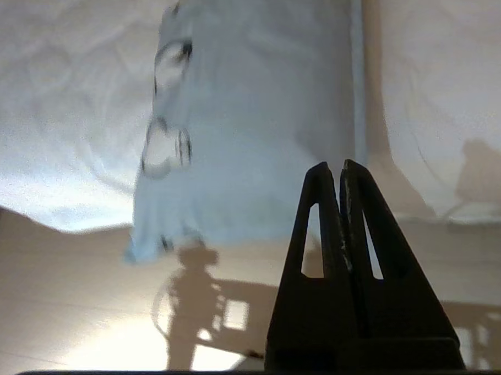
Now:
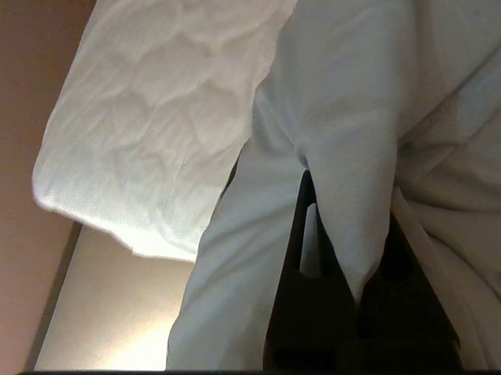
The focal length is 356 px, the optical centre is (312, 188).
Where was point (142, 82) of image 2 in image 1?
[62, 33]
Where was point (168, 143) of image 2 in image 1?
[94, 80]
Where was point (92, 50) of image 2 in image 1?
[1, 15]
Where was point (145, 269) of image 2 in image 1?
[76, 273]
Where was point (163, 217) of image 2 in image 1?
[93, 149]
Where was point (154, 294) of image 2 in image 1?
[88, 297]
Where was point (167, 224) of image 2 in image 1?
[98, 155]
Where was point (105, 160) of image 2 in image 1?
[23, 112]
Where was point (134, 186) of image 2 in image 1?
[58, 127]
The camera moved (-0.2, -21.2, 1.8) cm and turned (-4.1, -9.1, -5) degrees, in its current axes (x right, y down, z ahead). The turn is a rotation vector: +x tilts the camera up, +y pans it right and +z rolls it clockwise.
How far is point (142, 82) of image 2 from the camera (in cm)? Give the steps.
Same point in image 1: (62, 33)
Lens distortion: small
Without the rotation = (62, 33) rotated by (4.1, 9.1, 5) degrees = (146, -1)
Shift in y = -1 - 82 = -83 px
Pixels from centre = -1 - 188 = -189 px
Depth = (focal length * move down - pixels from centre * move ahead) / shift = (356 * (-21.2) - (-189) * 1.8) / (-83) = (-7547.2 - (-340.2)) / (-83) = -7207 / (-83) = 86.8 cm
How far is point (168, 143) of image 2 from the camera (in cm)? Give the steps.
Same point in image 1: (94, 80)
Lens distortion: small
Without the rotation = (94, 80) rotated by (4.1, 9.1, 5) degrees = (171, 46)
Shift in y = 46 - 143 = -97 px
Pixels from centre = 46 - 188 = -142 px
Depth = (focal length * move down - pixels from centre * move ahead) / shift = (356 * (-21.2) - (-142) * 1.8) / (-97) = (-7547.2 - (-255.6)) / (-97) = -7291.6 / (-97) = 75.2 cm
